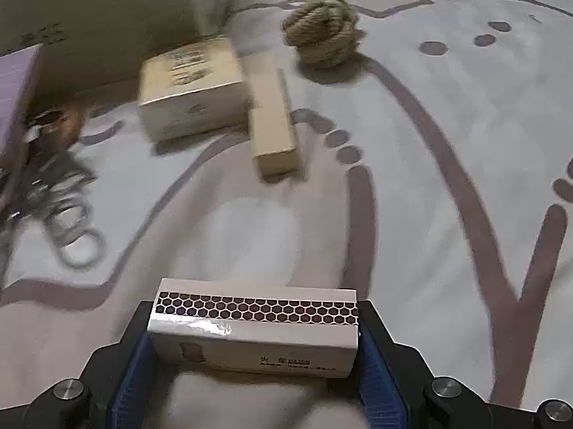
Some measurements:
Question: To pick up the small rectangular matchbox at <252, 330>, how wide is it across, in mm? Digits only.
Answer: 25

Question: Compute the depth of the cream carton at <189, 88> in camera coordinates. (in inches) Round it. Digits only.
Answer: 7

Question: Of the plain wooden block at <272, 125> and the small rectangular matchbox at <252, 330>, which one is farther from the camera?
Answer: plain wooden block

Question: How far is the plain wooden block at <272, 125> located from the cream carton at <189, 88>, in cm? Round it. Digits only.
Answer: 4

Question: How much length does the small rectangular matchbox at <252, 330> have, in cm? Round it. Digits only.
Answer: 5

